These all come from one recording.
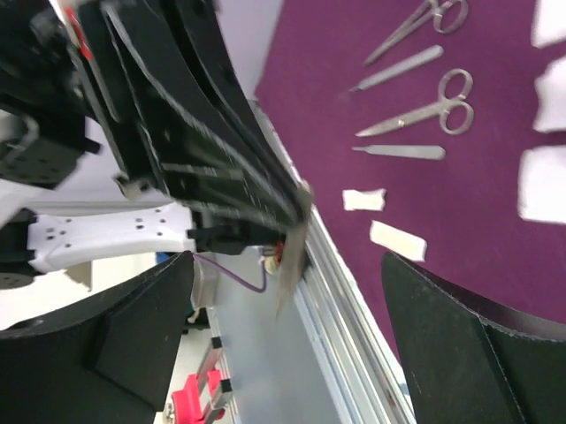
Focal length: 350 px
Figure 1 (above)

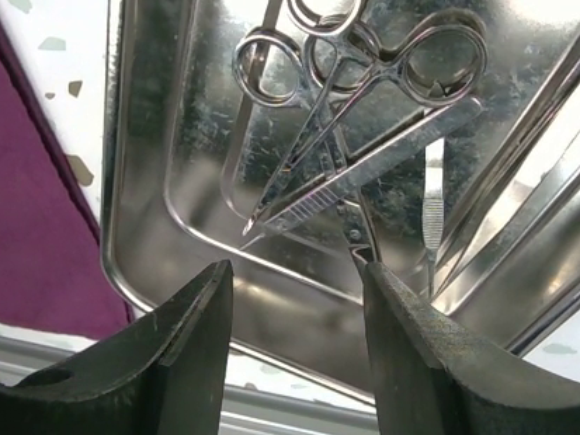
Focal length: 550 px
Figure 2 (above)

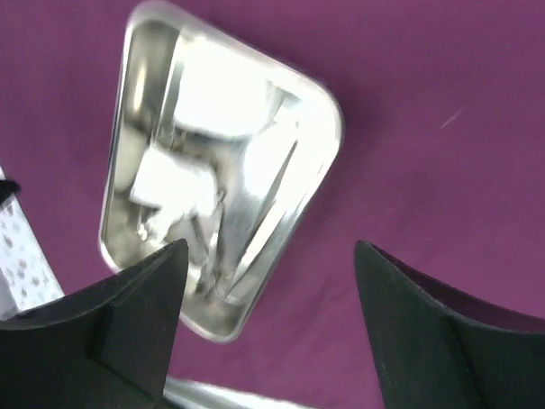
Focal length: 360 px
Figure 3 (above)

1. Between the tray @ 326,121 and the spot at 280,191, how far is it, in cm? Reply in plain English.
The distance is about 6.5 cm.
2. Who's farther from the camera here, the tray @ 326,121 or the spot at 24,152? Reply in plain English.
The spot at 24,152 is the farther one.
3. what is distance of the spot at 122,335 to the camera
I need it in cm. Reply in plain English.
It's roughly 8.7 cm from the lens.
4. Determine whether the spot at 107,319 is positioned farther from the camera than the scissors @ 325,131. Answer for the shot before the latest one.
Yep.
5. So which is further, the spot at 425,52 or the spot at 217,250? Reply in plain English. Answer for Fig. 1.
Farther: the spot at 217,250
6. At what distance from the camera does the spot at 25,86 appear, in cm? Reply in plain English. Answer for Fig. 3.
That's 34.9 cm.
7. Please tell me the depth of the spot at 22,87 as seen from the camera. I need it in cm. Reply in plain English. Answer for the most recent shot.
That's 35.2 cm.
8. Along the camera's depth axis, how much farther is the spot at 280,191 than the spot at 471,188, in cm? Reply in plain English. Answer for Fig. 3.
The spot at 280,191 sits 5.5 cm further back.
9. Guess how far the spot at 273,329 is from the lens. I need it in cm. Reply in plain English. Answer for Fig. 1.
Close to 60.3 cm.
